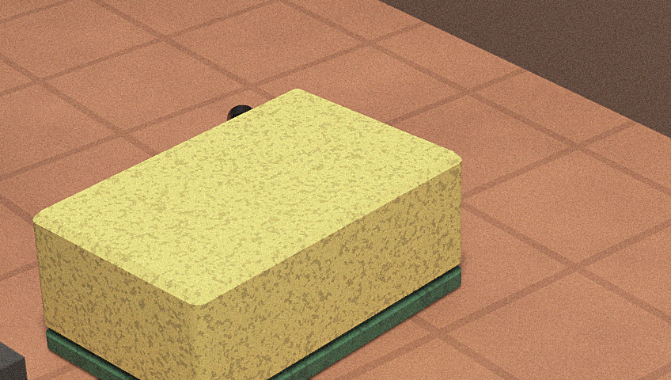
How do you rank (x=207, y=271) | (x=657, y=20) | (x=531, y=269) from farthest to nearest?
(x=657, y=20) > (x=531, y=269) > (x=207, y=271)

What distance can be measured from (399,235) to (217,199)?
4.7 cm

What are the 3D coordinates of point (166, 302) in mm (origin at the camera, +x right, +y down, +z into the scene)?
(-39, 26, 468)

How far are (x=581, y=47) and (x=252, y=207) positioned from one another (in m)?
0.446

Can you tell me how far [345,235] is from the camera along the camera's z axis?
1.613 ft

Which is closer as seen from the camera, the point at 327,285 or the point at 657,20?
the point at 327,285

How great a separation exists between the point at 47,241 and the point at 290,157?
0.220 ft

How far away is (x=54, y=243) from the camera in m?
0.493

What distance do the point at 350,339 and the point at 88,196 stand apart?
75mm

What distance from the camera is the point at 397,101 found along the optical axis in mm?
634

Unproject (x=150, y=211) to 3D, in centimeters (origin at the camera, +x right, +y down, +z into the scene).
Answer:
(-4.6, 0.5, 49.5)

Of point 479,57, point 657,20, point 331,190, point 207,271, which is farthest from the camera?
point 657,20

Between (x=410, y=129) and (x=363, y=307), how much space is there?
121 millimetres

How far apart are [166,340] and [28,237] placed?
0.346 ft

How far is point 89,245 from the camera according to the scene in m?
0.484

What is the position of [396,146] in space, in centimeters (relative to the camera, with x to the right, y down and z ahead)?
(1.6, -1.1, 52.1)

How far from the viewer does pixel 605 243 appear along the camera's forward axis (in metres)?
0.554

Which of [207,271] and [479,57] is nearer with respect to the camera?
[207,271]

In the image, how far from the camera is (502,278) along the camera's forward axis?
1.772ft

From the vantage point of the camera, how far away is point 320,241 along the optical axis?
1.592 feet

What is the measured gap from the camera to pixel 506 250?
0.553m

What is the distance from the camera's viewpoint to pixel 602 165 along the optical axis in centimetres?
59.3

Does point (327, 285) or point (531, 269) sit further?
point (531, 269)
